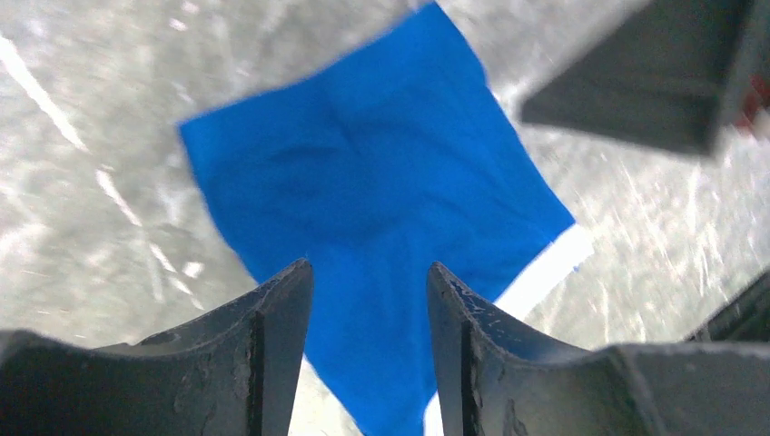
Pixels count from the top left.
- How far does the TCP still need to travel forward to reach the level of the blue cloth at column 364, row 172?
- 3.1 in
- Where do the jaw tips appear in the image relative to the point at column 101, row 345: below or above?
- Above
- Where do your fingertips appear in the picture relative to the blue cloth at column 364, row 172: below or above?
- Below
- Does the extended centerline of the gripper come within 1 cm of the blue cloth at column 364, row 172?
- Nope
